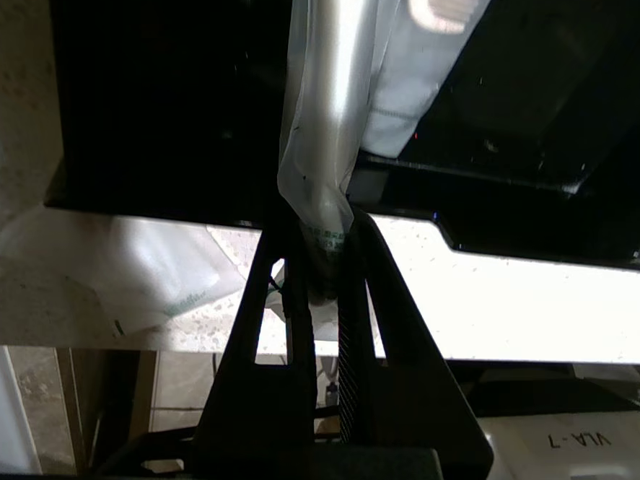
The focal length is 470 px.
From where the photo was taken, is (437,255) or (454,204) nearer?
(454,204)

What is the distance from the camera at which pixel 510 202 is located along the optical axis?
0.188 meters

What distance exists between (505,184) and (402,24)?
3.18 inches

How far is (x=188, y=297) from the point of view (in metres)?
0.215

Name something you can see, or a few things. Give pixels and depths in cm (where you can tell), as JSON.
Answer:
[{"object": "long clear sachet", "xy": [327, 115]}, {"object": "flat packet", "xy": [127, 265], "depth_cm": 19.0}]

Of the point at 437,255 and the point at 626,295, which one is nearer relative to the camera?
the point at 437,255

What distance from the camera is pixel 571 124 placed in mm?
183

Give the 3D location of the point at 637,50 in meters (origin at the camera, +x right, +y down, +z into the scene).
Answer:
(0.106, -0.064, 0.167)

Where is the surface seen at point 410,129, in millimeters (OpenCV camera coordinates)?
(32, -40, 173)

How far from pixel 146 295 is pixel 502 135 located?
16.2 cm

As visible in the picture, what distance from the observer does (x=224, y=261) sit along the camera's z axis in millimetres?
211

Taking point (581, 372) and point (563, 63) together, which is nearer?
point (563, 63)

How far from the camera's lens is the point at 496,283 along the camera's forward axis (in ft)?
0.852

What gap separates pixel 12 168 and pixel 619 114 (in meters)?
0.226

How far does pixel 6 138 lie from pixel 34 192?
0.075 ft

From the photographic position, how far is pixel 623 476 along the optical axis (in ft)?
1.376

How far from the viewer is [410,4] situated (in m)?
0.143

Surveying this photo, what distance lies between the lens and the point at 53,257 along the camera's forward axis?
0.184 metres
